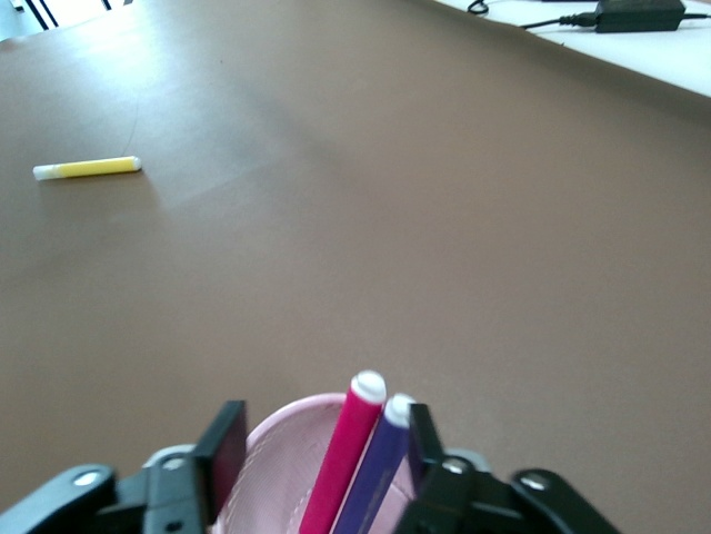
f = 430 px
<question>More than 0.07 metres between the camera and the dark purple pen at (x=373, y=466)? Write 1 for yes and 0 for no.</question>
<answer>1</answer>
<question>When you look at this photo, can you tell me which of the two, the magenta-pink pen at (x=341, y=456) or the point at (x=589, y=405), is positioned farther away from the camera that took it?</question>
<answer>The point at (x=589, y=405).</answer>
